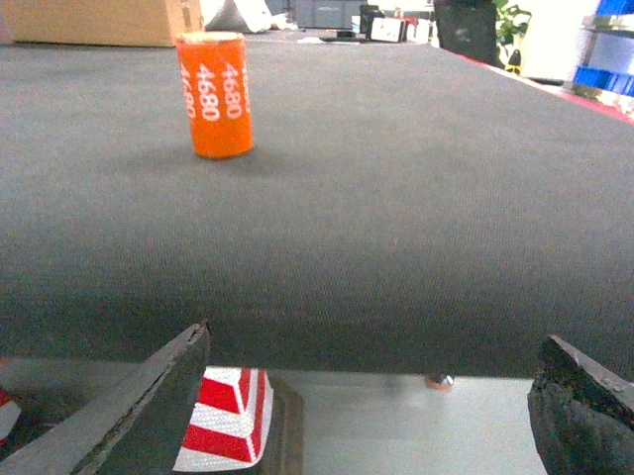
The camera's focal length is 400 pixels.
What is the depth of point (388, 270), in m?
0.207
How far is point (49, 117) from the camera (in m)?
0.402
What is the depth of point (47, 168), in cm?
27.9
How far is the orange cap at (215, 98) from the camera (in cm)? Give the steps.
Real span ≈ 8.5 cm
Endpoints: (209, 32), (221, 157)
Apparent span = √((221 − 209)² + (157 − 32)²) = 126 px
Distance from the camera = focal length × real span / apparent span = 400 × 8.5 / 126 = 27.0 cm
